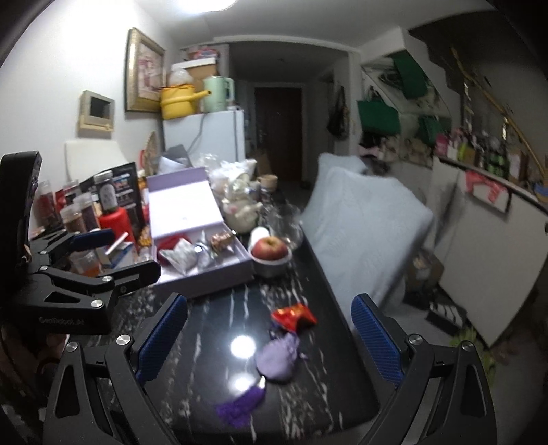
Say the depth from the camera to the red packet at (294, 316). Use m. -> 0.339 meters
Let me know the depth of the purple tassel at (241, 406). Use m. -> 0.216 meters
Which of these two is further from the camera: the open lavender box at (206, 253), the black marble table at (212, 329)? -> the open lavender box
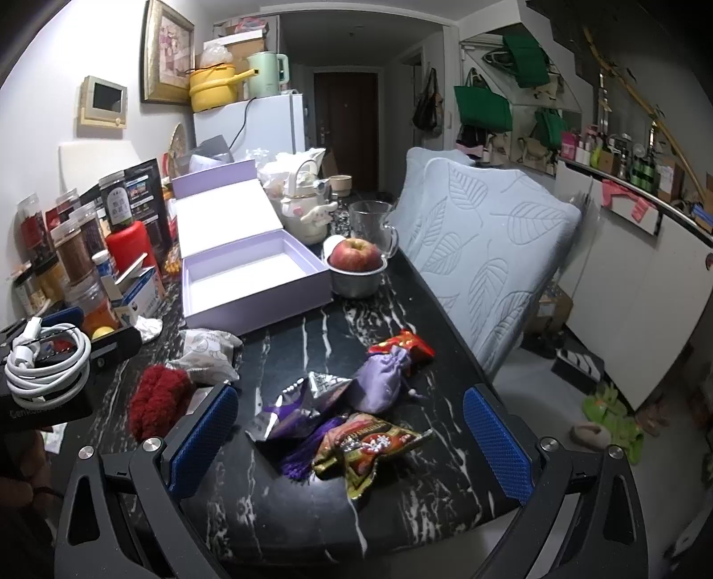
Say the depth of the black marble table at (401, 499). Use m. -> 0.191 meters
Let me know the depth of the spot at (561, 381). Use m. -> 1.082 meters
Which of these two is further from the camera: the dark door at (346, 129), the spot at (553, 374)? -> the dark door at (346, 129)
